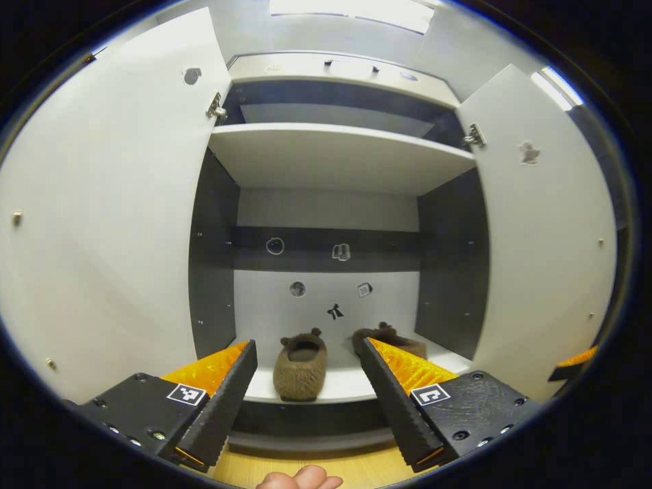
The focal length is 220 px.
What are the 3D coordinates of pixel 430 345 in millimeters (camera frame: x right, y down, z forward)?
(250, 267, 421)

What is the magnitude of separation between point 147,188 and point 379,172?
420 mm

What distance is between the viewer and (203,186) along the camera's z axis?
29.7 cm

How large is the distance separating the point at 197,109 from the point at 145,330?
0.315 m

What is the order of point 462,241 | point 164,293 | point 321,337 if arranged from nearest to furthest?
1. point 164,293
2. point 462,241
3. point 321,337

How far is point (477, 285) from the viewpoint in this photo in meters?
0.328

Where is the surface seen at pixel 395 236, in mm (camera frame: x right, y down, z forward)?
(181, -25, 547)

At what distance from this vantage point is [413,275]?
1.776 ft

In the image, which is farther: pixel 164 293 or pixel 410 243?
pixel 410 243

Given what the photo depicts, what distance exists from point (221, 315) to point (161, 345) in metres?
0.233

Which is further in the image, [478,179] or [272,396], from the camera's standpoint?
[478,179]

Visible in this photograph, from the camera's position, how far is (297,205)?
532 mm

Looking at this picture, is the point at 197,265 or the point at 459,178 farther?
the point at 459,178

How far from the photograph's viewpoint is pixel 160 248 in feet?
0.608

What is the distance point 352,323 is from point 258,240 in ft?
1.098

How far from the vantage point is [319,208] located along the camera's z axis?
537mm

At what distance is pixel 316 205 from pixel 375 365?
0.469 m

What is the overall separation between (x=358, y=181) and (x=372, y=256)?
209 mm

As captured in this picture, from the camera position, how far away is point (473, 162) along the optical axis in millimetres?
327

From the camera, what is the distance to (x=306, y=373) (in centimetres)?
23.5

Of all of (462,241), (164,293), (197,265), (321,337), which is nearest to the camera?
(164,293)

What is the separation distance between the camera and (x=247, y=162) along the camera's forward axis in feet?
1.263

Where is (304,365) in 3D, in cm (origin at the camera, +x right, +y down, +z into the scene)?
(-2.7, 18.2, 24.6)
